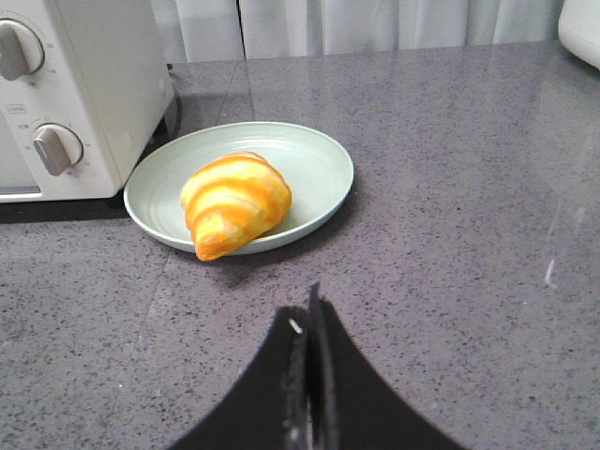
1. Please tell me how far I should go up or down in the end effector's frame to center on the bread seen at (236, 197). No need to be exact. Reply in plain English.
The up/down offset of the bread seen at (236, 197) from the tool axis, in gripper coordinates, is 0.03 metres down.
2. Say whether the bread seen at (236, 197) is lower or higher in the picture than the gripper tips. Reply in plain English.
The bread seen at (236, 197) is higher in the picture.
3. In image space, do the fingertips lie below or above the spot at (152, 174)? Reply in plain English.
The fingertips appear below the spot at (152, 174) in the image.
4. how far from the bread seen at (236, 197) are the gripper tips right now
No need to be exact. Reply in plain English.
The gap from the gripper tips to the bread seen at (236, 197) is around 0.21 metres.
